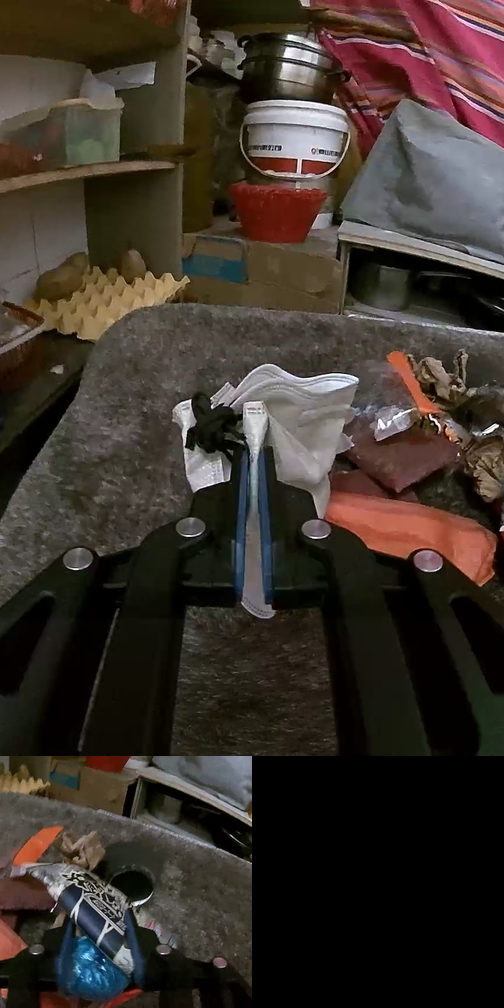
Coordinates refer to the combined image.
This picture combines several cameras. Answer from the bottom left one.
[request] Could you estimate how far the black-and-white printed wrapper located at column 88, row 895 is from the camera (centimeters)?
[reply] 11.4 cm
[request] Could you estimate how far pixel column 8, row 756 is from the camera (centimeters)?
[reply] 62.4 cm
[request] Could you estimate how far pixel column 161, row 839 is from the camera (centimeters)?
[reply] 36.1 cm
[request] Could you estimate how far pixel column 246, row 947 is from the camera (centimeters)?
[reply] 22.7 cm
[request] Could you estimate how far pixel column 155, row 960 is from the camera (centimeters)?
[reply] 7.7 cm
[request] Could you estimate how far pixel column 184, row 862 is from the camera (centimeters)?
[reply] 33.4 cm
